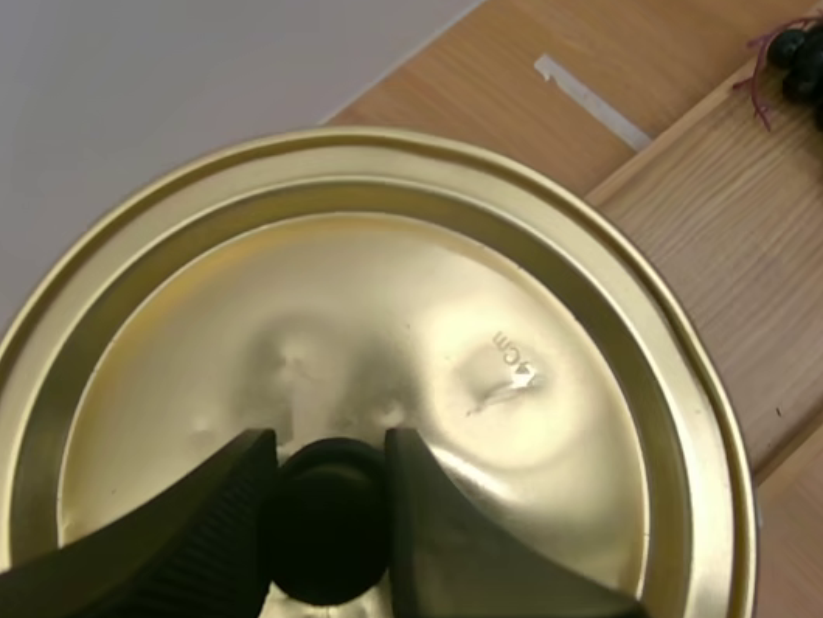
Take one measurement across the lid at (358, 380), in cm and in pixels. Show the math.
Real span ≈ 16.1 cm
Endpoints: (7, 336), (734, 427)
Span in the image = √((734 - 7)² + (427 - 336)²) = 733 px
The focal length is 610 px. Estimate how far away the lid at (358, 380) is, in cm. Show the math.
Depth = focal length × real span / span in the image = 610 × 16.1 / 733 = 13.4 cm
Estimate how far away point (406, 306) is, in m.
0.14
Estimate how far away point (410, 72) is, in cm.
38.0
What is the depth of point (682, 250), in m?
0.32
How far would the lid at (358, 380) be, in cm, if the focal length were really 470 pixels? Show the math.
Depth = focal length × real span / span in the image = 470 × 16.1 / 733 = 10.3 cm
